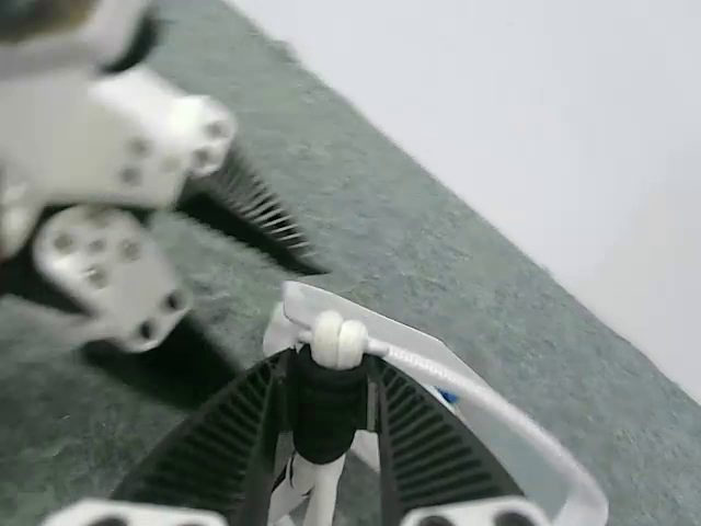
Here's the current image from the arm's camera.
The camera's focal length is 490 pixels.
[request] Point x=594, y=119 is how far from the camera?
[reply] 48.8 cm.
[request] How far is point x=292, y=385 from where the picture was taken?
[reply] 12.0 cm.
[request] Need depth of point x=460, y=215 from the camera.
[reply] 57.1 cm.
[request] In terms of distance from the camera, does point x=337, y=433 exceed point x=530, y=409? (yes/no)
[reply] No.
[request] For point x=53, y=164 and point x=173, y=415, which is farther from the camera?
[reply] Point x=173, y=415.
[request] distance from point x=594, y=119 to point x=173, y=415?
[reply] 45.5 cm.
[request] dist point x=337, y=433 to point x=292, y=385?
[reply] 1.9 cm.
